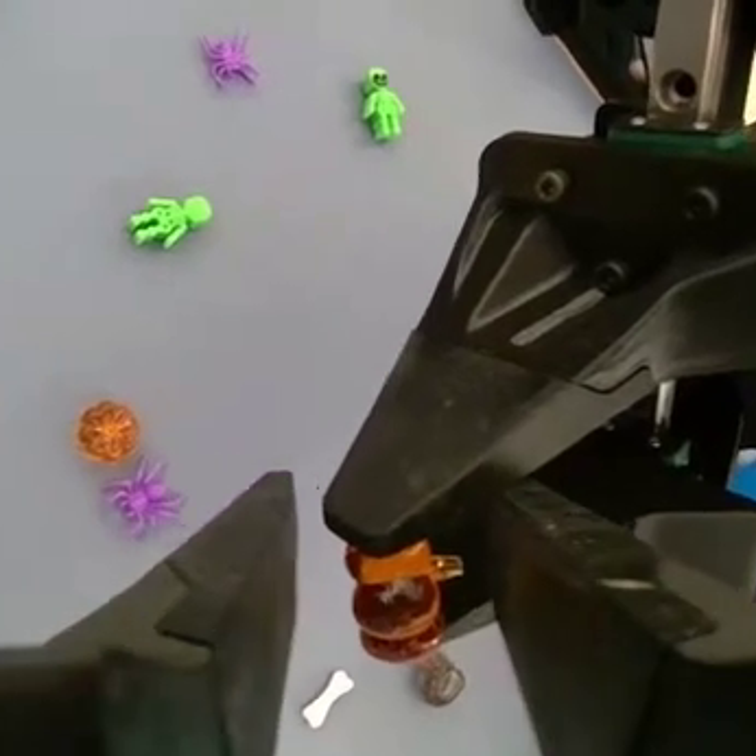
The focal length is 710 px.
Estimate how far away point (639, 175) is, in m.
0.108
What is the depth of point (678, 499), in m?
0.124
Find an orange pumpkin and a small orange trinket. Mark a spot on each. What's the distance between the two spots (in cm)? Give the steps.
Orange pumpkin: at (105, 429), depth: about 27.0 cm
Small orange trinket: at (390, 606), depth: about 9.4 cm
Gap across the image: about 9.1 cm
Depth gap = 27.0 - 9.4 = 17.6 cm
Distance = sqrt(gap across the image^2 + depth gap^2) = sqrt(9.1^2 + 17.6^2) = 19.8 cm
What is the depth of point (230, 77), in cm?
33.0
